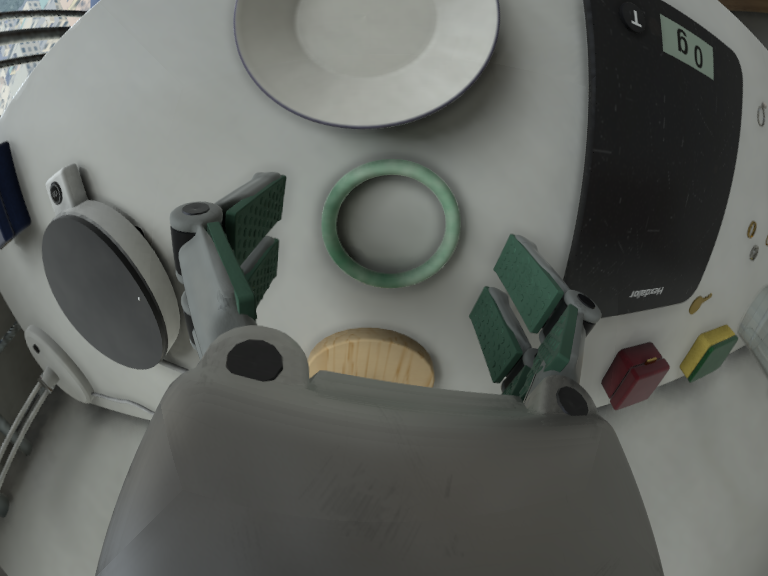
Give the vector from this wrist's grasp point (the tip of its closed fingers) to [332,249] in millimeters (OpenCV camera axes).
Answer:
(-30, -8, 27)

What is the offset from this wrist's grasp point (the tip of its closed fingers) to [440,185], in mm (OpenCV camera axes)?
(25, -37, 7)

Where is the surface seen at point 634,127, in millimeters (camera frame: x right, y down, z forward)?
(132, -85, 101)

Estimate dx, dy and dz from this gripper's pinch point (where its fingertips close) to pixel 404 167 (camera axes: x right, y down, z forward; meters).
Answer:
(0.007, -0.043, 0.002)

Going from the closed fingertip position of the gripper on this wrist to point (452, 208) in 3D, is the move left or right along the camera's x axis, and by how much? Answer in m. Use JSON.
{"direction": "right", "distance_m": 0.032}

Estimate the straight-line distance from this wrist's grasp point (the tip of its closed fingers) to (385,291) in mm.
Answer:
57

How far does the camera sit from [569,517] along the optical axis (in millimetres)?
25

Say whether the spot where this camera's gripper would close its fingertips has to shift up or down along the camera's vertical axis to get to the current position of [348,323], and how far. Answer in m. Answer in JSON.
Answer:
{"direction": "down", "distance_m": 0.037}

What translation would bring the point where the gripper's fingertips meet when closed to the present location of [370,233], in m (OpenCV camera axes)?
(-0.010, -0.017, 0.033)

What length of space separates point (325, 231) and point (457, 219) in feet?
0.223

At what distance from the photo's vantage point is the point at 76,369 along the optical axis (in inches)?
10.24

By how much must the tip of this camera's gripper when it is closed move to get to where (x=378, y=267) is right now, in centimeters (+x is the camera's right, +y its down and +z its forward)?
(-0.6, 0.1, 4.5)

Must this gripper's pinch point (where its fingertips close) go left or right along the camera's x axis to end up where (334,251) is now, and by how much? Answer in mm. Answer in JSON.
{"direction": "left", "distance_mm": 29}

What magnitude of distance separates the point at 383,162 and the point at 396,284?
2.69 inches

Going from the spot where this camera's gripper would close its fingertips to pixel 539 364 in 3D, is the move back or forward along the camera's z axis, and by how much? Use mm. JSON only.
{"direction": "back", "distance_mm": 58}

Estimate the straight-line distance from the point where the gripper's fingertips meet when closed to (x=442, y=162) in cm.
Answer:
5.8

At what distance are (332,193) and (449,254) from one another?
0.069 metres

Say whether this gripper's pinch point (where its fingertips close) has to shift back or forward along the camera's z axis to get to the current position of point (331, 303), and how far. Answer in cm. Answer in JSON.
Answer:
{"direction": "forward", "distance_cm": 6.1}

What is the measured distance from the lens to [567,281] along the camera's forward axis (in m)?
0.158

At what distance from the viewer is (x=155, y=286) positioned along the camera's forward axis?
15.6 cm
